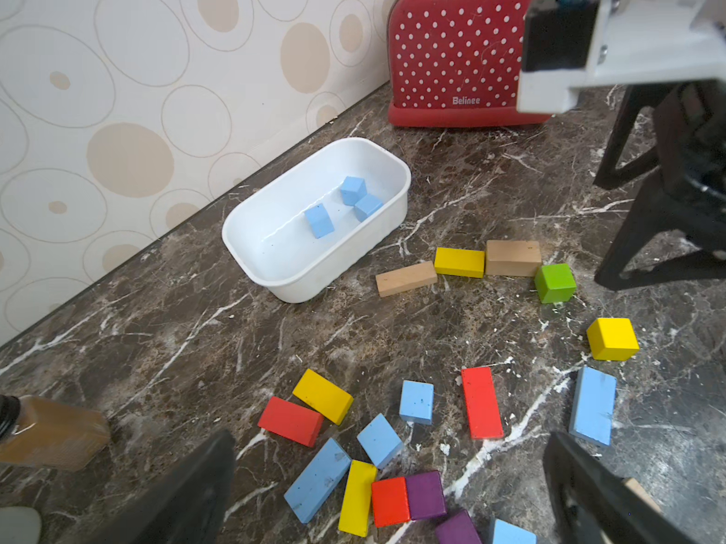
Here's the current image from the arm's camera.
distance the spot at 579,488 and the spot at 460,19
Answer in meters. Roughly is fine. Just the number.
0.51
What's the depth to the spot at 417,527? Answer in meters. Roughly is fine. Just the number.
0.26
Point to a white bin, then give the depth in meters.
285,288, 0.36 m
